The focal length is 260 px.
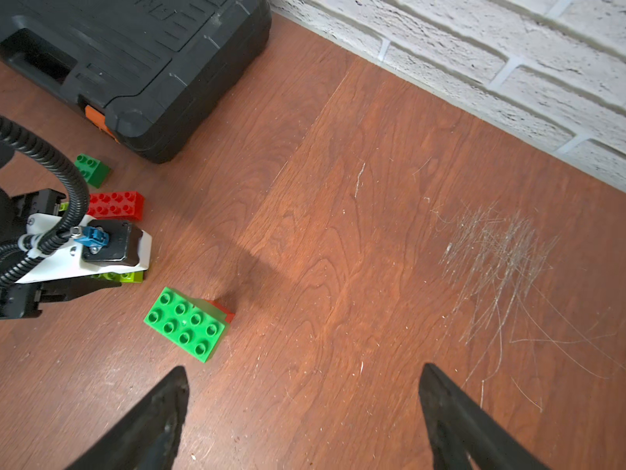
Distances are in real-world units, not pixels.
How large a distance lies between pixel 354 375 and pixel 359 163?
0.838 ft

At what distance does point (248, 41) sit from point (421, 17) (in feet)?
0.778

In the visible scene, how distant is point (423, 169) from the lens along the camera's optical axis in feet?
1.252

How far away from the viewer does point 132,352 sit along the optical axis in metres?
0.298

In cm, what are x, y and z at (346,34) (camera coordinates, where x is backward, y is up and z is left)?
(-41.8, 29.9, -5.4)

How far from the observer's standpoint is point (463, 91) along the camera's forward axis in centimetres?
39.7

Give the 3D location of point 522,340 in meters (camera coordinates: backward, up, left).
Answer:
(-0.333, -0.121, -0.257)

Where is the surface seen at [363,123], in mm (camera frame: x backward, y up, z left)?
(-395, 156, -75)

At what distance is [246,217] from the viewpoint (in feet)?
1.134

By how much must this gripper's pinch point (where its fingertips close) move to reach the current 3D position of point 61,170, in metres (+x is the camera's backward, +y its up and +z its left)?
(-0.041, 0.081, 0.134)

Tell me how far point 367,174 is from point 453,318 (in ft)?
0.675

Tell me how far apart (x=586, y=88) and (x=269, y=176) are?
0.404 meters

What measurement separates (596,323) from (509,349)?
4.83 inches

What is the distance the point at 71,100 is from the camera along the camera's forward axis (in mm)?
291

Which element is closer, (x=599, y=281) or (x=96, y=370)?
(x=96, y=370)

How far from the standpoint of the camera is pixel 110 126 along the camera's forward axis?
290 mm

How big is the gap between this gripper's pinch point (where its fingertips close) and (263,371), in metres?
0.235

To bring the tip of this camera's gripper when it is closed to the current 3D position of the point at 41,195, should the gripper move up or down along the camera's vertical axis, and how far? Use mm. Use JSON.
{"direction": "up", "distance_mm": 78}

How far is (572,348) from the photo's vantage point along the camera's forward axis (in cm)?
33.6

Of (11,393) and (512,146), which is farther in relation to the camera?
(512,146)

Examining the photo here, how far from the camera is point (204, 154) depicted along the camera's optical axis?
0.363 metres

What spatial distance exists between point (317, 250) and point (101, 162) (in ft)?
0.988

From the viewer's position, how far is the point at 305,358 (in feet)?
1.015

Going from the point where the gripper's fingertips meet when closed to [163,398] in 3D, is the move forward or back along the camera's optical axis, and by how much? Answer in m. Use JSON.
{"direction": "back", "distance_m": 0.017}

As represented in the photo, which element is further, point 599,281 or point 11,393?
point 599,281
